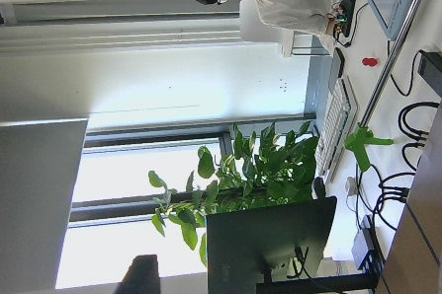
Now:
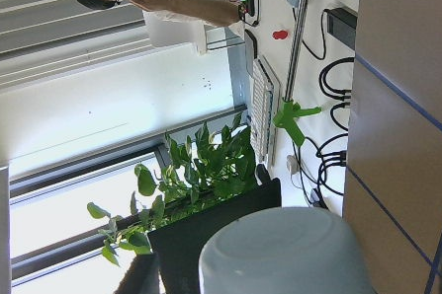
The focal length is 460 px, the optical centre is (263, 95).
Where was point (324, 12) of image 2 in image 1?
[419, 52]
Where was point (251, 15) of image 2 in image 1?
[345, 36]
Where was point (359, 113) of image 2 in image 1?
[430, 157]
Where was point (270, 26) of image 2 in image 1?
[362, 51]
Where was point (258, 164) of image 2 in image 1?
[317, 176]
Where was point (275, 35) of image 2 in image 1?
[364, 60]
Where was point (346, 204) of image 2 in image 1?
[396, 239]
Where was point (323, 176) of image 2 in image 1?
[380, 206]
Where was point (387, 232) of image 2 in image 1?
[431, 277]
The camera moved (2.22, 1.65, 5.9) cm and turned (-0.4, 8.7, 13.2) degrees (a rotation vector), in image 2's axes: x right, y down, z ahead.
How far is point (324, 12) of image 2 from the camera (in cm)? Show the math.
Match in image 1: (419, 52)
Lens distortion: small
With the camera's turn undone = (419, 52) rotated by (0.4, -8.7, -13.2) degrees = (331, 25)
Shift in y = 25 - 12 = 13 px
Pixels from centre = 25 - 95 = -70 px
Depth = (focal length * move down - pixels from centre * move ahead) / shift = (460 * 1.65 - (-70) * 5.9) / 13 = (759 - (-413)) / 13 = 1172 / 13 = 90.2 cm
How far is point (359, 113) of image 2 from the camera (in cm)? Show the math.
Match in image 1: (430, 157)
Lens distortion: small
With the camera's turn undone = (430, 157) rotated by (0.4, -8.7, -13.2) degrees = (364, 121)
Shift in y = 121 - 113 = 8 px, too small to triangulate
Estimated depth ≈ 75.0 cm
